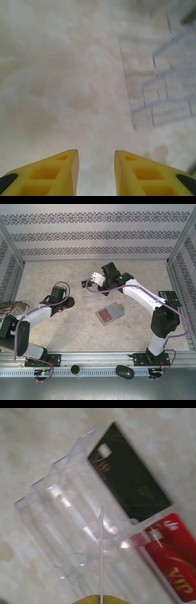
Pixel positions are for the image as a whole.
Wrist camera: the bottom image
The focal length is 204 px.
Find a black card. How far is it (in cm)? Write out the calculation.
Pixel: (131, 476)
Edges: (100, 439), (153, 515)
Size in pixels = sqrt((153 - 100)**2 + (515 - 439)**2) = 93 px
True size ~ 8.5 cm
Depth = focal length * true size / size in pixels = 204 * 8.5 / 93 = 18.6 cm
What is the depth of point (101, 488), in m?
0.283
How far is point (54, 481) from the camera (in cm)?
26.8
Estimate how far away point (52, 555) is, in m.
0.253
